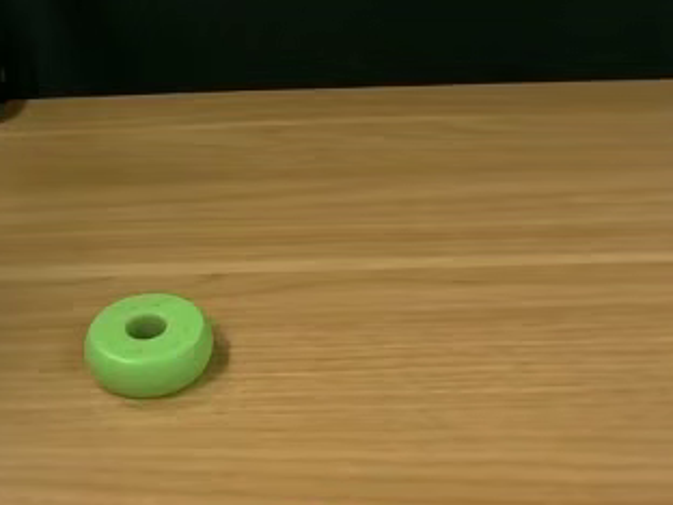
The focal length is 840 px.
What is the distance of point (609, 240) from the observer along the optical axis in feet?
1.454

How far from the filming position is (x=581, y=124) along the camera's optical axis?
56.4 cm

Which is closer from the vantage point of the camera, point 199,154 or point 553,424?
point 553,424

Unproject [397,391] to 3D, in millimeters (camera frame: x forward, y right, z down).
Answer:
(342, 24, 57)

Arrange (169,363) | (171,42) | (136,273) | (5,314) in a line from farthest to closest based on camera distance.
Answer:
(171,42) > (136,273) > (5,314) > (169,363)

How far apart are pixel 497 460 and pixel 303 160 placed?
0.256 m

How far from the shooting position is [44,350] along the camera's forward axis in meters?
0.357

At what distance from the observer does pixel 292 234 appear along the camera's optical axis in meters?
0.445

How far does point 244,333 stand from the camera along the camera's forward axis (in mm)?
372

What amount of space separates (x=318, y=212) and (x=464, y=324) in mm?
119

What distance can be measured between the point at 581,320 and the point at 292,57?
39.7cm

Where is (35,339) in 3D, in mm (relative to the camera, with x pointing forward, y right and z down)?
(363, -135, 39)

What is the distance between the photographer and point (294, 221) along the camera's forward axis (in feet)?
1.498

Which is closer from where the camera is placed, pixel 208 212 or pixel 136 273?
pixel 136 273

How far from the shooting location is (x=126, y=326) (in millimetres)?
341

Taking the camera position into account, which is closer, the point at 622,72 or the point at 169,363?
the point at 169,363

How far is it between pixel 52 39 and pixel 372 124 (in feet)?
1.002

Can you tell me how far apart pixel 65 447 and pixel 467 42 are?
0.503m

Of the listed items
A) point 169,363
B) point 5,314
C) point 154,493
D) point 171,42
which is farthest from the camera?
point 171,42

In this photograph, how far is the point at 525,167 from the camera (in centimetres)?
51.2

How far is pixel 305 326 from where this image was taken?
376 mm

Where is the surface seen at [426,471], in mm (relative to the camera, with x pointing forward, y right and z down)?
(305, 32, 79)

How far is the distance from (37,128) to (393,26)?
29.7 cm
